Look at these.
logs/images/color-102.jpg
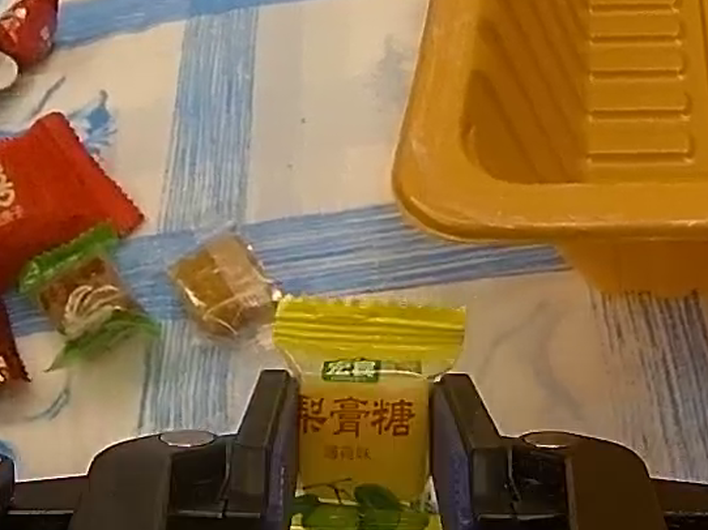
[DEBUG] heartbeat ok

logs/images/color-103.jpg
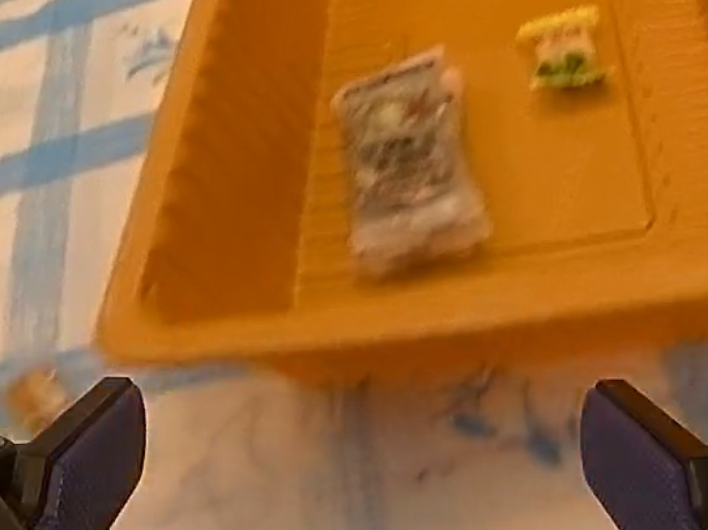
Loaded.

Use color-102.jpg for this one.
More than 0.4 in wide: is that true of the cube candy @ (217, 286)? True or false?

True.

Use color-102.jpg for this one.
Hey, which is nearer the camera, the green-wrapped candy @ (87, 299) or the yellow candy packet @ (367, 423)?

The yellow candy packet.

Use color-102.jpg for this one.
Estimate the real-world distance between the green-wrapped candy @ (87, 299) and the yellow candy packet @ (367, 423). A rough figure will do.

Roughly 5 in.

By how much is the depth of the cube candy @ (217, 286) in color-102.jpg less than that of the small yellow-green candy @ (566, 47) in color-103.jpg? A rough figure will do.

5 in.

